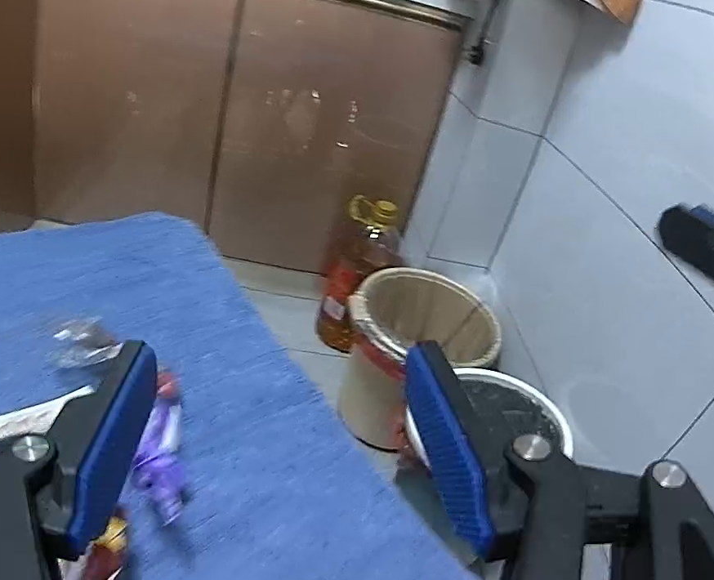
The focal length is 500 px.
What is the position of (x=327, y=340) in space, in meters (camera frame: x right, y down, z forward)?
(-0.068, 0.117, 1.164)

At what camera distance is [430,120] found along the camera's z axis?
3.336 feet

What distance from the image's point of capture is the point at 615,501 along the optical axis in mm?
76

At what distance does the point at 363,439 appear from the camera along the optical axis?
0.961 m

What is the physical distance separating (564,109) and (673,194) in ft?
1.101

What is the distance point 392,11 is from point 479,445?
970 mm

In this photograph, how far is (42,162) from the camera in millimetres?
982

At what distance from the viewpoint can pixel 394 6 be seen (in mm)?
867

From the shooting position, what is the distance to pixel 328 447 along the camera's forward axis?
38.3 cm

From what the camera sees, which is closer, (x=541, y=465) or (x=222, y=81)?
(x=541, y=465)

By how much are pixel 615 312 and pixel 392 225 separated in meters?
0.532

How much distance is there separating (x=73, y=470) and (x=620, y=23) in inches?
33.28

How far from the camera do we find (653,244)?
0.570 metres

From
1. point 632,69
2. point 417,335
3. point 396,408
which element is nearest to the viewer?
point 632,69

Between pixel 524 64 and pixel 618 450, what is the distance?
2.099 ft

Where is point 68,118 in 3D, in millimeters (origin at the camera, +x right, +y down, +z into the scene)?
(-636, -370, 926)

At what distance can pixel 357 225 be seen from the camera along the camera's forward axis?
3.496 ft

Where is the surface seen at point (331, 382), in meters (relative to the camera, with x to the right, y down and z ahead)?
(-0.052, 0.202, 1.075)

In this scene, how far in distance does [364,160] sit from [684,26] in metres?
0.716

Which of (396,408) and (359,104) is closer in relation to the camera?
(396,408)

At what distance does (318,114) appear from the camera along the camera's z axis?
0.990m

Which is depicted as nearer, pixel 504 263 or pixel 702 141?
pixel 702 141

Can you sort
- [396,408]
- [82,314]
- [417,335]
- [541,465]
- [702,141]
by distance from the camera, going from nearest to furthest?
1. [541,465]
2. [82,314]
3. [702,141]
4. [396,408]
5. [417,335]
